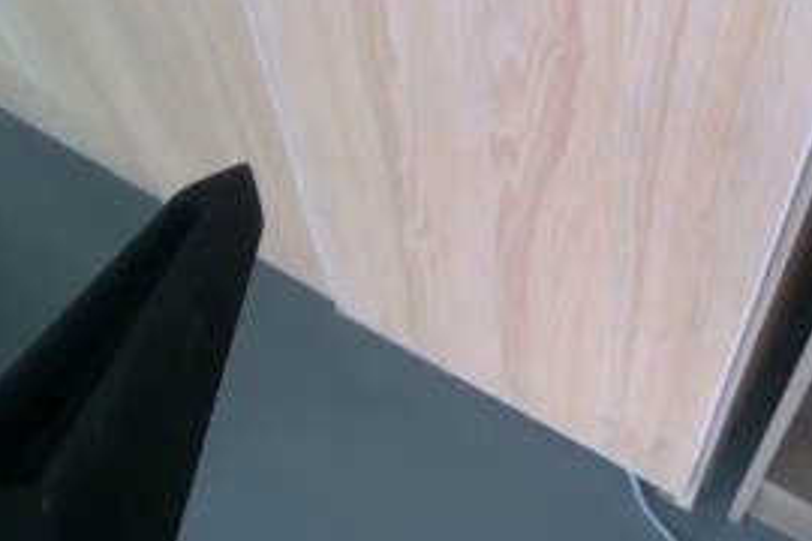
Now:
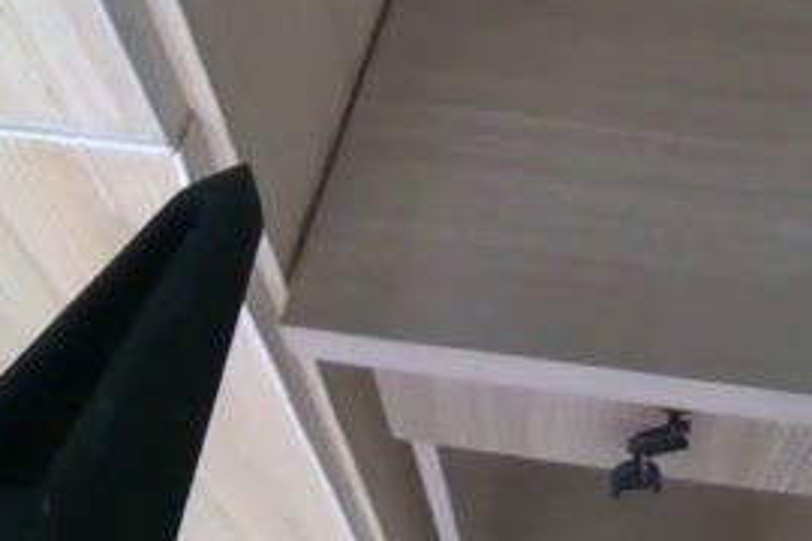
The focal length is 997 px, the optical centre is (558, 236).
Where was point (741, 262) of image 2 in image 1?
out of view
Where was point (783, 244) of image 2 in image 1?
out of view
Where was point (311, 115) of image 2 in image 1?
out of view
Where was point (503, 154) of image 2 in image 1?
out of view
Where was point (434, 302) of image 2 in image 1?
out of view
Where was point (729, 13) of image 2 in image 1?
out of view
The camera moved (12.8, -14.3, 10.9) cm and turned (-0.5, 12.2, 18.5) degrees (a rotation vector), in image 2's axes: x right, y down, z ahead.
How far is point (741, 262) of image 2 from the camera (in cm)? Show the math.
Match in image 1: out of view, so can't triangulate
Depth ≈ 43.7 cm
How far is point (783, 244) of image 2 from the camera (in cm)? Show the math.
Match in image 1: out of view, so can't triangulate
Depth ≈ 44.3 cm
